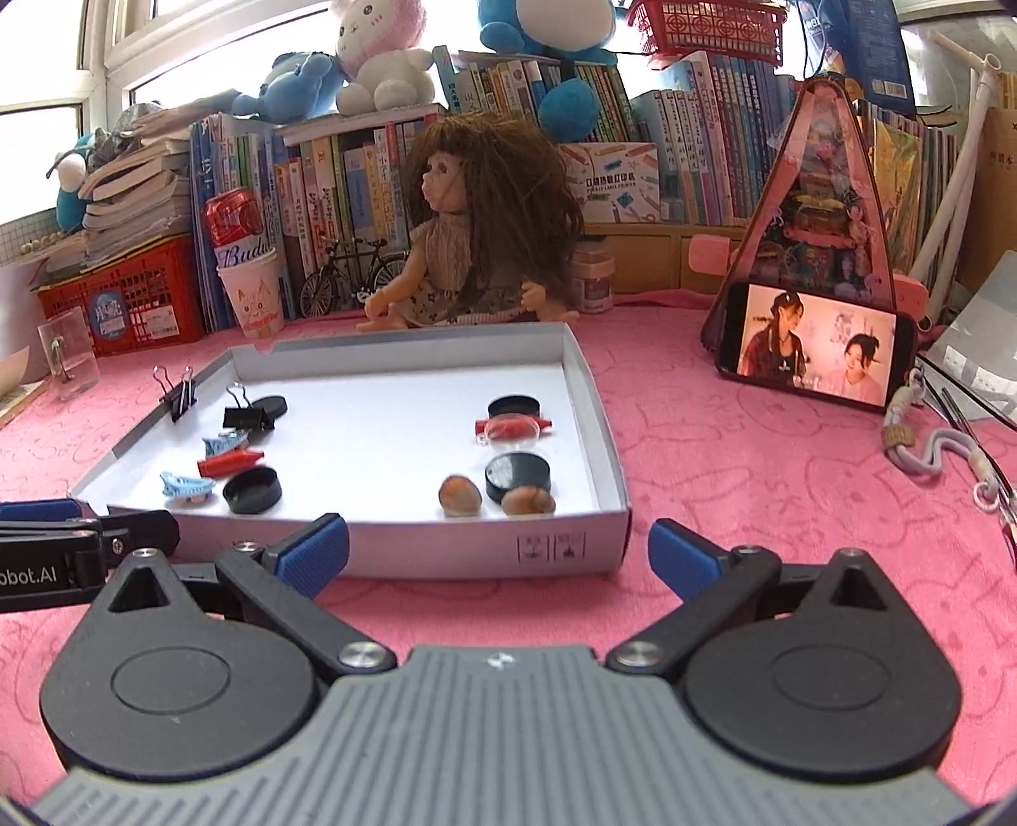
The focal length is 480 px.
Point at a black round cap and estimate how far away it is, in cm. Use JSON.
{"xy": [527, 405], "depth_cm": 31.1}
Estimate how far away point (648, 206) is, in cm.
50.5
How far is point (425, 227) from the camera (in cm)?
46.8
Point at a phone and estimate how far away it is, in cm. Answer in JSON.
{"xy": [803, 342], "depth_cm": 31.0}
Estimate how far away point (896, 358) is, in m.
0.269
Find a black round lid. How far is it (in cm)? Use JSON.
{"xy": [506, 471], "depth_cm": 24.0}
